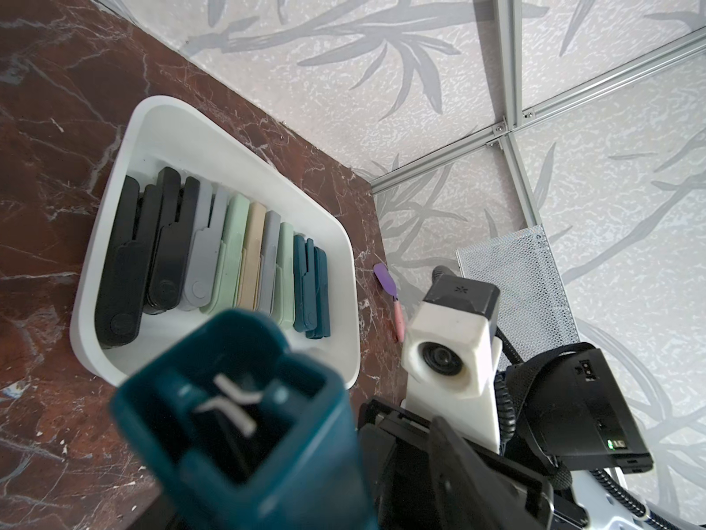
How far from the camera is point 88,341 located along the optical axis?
0.171 m

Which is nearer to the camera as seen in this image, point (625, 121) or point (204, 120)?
point (204, 120)

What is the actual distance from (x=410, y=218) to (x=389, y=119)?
29.4 cm

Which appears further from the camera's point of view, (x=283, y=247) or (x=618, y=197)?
(x=618, y=197)

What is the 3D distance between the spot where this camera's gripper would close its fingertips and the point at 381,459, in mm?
71

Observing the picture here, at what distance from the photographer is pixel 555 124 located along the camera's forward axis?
739 millimetres

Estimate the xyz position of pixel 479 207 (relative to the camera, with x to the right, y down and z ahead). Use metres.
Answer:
(0.329, -0.141, 0.808)

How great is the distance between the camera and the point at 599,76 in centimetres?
69.0

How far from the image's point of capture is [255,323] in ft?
0.198

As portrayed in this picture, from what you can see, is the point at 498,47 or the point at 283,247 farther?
the point at 498,47

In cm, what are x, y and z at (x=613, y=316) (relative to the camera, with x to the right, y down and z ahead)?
(54.6, 10.2, 66.5)

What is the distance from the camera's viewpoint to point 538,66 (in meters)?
0.615

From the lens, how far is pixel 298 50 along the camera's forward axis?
0.453 m

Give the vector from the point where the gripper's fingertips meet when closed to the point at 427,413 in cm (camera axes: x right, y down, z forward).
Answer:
(4.9, 3.0, 8.0)

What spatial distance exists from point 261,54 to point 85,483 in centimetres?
51.1

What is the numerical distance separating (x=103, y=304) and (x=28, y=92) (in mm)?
181

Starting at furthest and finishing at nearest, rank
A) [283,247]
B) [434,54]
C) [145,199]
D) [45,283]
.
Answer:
[434,54], [283,247], [145,199], [45,283]

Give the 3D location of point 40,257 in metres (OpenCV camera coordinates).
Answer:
(-0.242, -0.006, 0.212)

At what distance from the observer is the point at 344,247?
51.2 cm

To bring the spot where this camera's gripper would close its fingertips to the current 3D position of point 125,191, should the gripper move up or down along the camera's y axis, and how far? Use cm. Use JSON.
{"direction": "up", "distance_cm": 11.2}

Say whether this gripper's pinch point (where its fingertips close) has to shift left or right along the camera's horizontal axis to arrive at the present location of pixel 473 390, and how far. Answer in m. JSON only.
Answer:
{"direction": "right", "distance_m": 0.057}

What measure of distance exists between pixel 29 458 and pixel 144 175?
0.233m

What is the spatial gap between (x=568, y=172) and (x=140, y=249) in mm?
850

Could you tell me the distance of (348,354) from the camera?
0.453 meters

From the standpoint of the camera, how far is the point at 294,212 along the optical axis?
1.474 feet

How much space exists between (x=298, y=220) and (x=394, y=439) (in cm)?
36.0

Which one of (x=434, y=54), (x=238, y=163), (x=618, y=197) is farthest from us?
(x=618, y=197)
